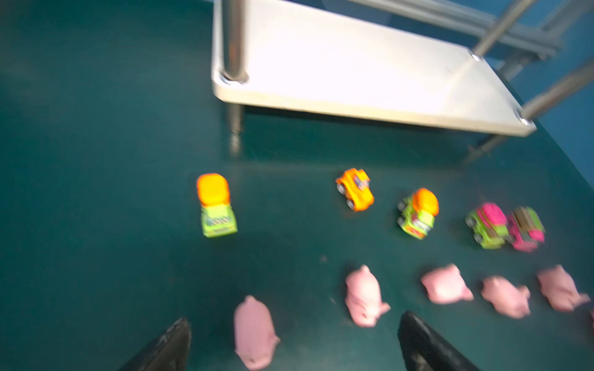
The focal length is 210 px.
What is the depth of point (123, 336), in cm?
16.0
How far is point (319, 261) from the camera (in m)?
0.22
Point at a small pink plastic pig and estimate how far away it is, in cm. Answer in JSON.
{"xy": [256, 339], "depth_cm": 15.9}
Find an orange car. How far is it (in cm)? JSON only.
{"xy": [353, 182], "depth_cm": 24.9}
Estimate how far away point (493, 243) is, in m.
0.28
